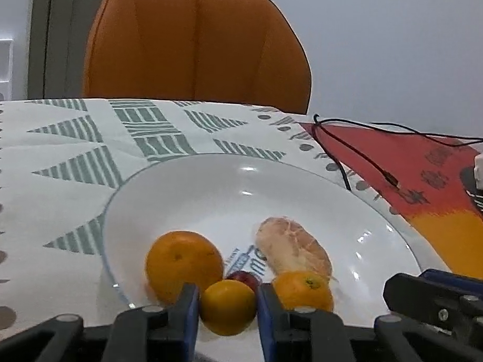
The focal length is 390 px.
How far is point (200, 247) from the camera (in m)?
0.207
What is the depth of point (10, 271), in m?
0.205
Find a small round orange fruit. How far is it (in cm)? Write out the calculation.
Location: (227, 304)
Endpoints: (227, 279), (227, 335)
Apparent size = 335 − 279 = 56 px
Physical size ≈ 2.0 cm
Distance = focal length × physical size ÷ apparent size = 390 × 2.0 ÷ 56 = 13.9 cm
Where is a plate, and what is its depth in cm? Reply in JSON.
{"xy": [215, 196], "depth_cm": 29.2}
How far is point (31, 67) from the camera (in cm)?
139.4
